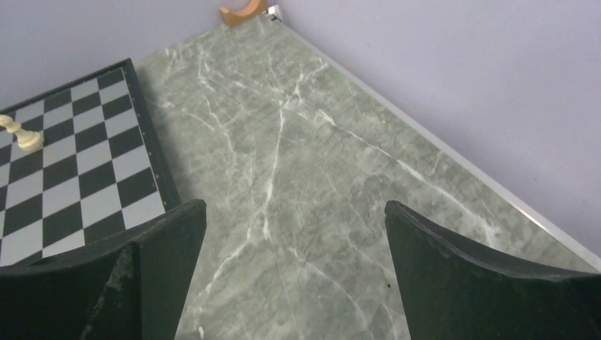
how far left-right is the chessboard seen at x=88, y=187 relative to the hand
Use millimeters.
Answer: Approximately 211 mm to the left.
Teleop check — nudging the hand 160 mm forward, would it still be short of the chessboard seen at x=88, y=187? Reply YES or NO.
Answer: NO.
